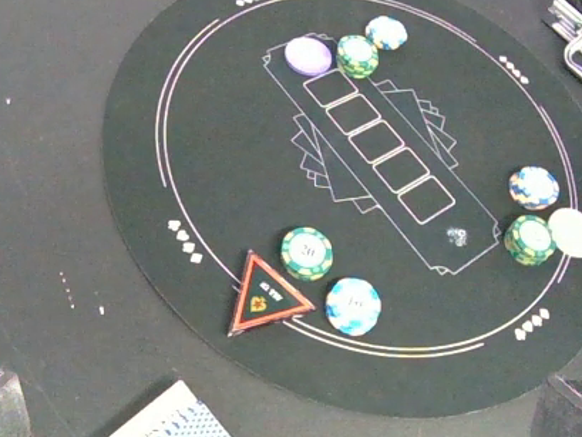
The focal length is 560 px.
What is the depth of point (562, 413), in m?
0.09
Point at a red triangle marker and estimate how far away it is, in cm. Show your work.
Location: (266, 299)
Edges: (239, 293), (311, 310)
Size in the image = √((311 − 239)² + (310 − 293)²) = 74 px
Real size ≈ 5.5 cm
Distance = focal length × real size ÷ size in the image = 560 × 5.5 ÷ 74 = 41.6 cm
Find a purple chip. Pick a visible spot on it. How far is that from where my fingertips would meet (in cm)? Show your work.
Where the fingertips would meet: pixel (279, 411), depth ≈ 9.6 cm
Purple chip: pixel (308, 54), depth ≈ 54.6 cm
Ahead = object depth − fingertip depth = 54.6 − 9.6 = 45.0 cm
Right of the fingertips ≈ 3.1 cm
Down from the fingertips ≈ -19.3 cm
Straight-line distance = √(ahead² + right² + down²) = √(45.0² + 3.1² + (-19.3)²) = 49.1 cm
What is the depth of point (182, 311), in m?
0.41
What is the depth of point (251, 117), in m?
0.50
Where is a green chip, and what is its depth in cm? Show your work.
Location: (308, 256)
Edges: (306, 227), (306, 279)
Size in the image = 279 − 227 = 52 px
Real size ≈ 4.3 cm
Distance = focal length × real size ÷ size in the image = 560 × 4.3 ÷ 52 = 46.3 cm
